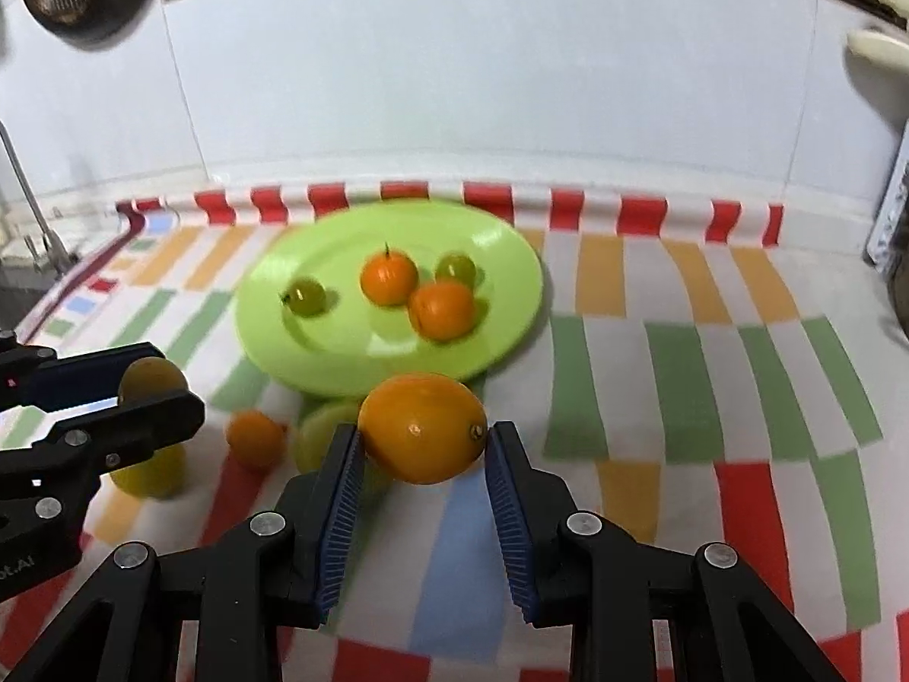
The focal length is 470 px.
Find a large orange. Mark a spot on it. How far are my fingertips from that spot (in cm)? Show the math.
Where the fingertips would meet: pixel (428, 438), depth ≈ 12.9 cm
Large orange: pixel (419, 423), depth ≈ 11.2 cm
Forward = object depth - fingertip depth = 11.2 - 12.9 = -1.7 cm
Right of the fingertips ≈ -0.2 cm
Down from the fingertips ≈ -0.9 cm
Straight-line distance = √(forward² + right² + down²) = √((-1.7)² + (-0.2)² + (-0.9)²) = 1.9 cm
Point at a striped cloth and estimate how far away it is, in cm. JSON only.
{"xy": [685, 382], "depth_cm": 25.4}
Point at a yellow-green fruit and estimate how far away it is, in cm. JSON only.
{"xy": [313, 433], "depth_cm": 20.7}
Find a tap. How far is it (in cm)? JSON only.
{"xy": [56, 251], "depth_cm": 44.7}
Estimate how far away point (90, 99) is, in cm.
40.5
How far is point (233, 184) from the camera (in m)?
0.441
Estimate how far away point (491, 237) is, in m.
0.359
